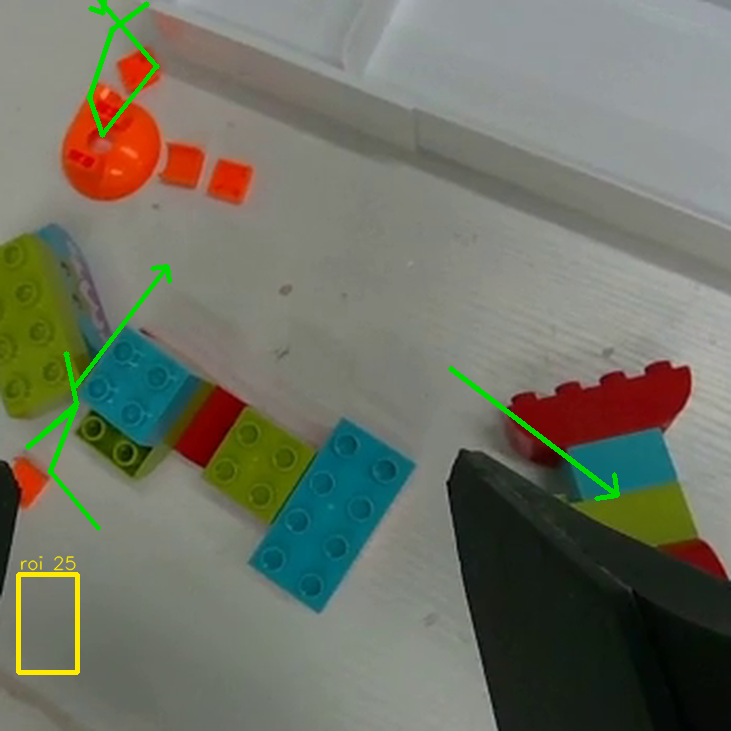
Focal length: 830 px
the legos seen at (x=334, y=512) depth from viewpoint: 29.3 cm
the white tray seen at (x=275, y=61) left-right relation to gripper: right
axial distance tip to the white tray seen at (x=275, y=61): 21.5 cm
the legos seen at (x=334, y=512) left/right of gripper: right
